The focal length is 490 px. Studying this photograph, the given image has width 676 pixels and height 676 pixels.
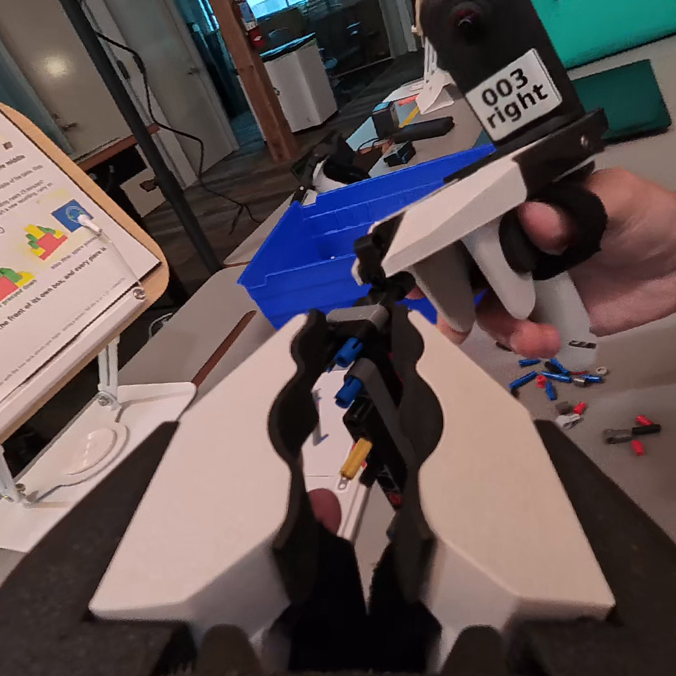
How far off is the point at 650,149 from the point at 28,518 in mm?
859

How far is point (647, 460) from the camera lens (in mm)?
298

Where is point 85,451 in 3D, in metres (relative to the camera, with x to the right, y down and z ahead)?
(-0.273, 0.127, 0.538)

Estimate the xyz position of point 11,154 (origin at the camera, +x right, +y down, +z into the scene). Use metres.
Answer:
(-0.297, -0.164, 0.476)

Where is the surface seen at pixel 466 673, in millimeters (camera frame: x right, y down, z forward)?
(15, 39, 52)

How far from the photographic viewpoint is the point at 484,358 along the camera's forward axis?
1.436ft

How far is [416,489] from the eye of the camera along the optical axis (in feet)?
0.251

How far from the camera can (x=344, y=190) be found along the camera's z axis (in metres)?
0.646

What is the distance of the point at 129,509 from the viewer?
0.077 m

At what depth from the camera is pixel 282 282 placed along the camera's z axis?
0.502 meters

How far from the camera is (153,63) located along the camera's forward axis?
5.225 m

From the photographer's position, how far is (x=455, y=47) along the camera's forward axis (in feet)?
0.813

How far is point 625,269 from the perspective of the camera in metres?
0.246

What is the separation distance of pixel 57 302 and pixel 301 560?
451 millimetres
